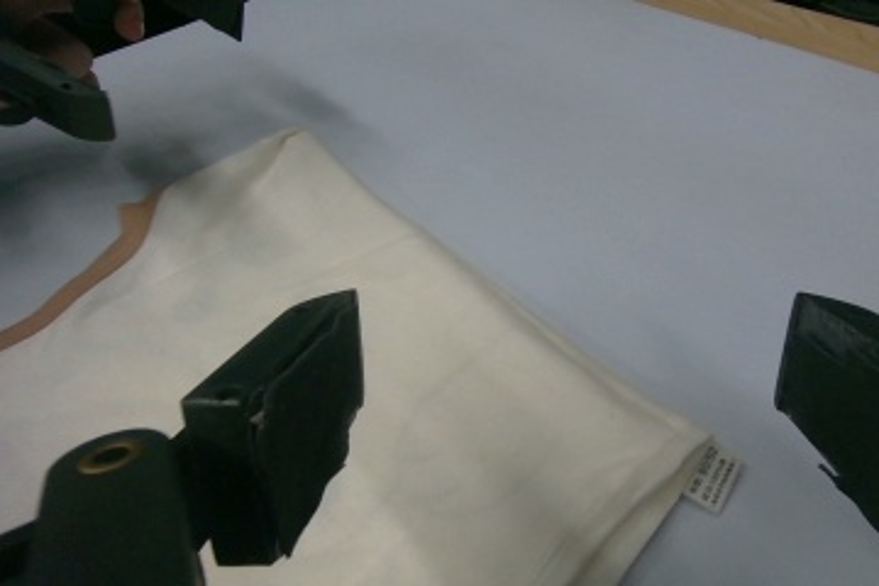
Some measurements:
How long is it, the small white label? Tell me briefly.

Around 0.018 m long.

Please report the distance between the lens and the small white label. Tell me briefly.

Approximately 0.165 m.

What's the depth to the fabric? Tell me briefly.

Depth: 0.171 m.

Find the distance between the fabric seen at (509,484) and the small white label seen at (714,479). Tell me briefly.

Somewhere around 0.065 m.

